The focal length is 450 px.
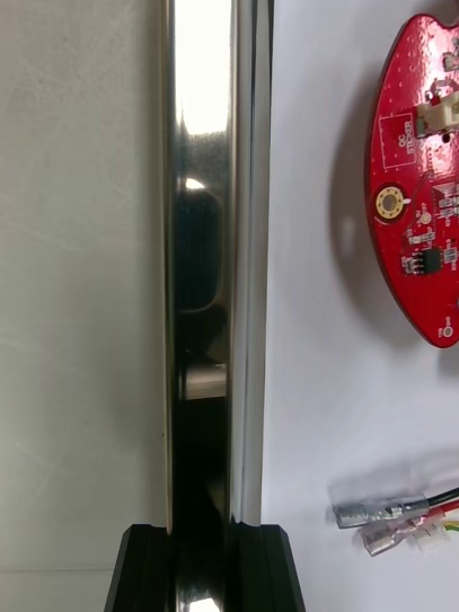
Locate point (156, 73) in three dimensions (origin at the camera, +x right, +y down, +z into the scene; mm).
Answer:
(-17, -55, 106)

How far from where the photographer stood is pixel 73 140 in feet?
0.35

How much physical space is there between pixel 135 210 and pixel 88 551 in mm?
101

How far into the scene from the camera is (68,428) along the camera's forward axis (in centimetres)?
12.1

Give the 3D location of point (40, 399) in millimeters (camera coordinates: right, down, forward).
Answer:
(-52, 26, 118)

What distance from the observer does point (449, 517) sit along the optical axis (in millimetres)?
136

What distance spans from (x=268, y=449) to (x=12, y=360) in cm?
7.5

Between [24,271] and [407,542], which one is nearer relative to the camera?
[24,271]

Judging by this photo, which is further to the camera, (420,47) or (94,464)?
(94,464)

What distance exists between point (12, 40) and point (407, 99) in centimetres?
9.2

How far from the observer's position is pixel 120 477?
125 mm

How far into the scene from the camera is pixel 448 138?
0.11 m

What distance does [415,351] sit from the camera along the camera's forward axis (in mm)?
125

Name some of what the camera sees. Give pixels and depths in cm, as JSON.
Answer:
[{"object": "circuit board", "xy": [435, 187], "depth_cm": 10.8}]

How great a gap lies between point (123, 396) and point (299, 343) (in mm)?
50

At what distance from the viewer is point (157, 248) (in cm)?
11.4

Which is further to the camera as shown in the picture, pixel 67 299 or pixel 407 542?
pixel 407 542

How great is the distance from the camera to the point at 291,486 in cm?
13.0
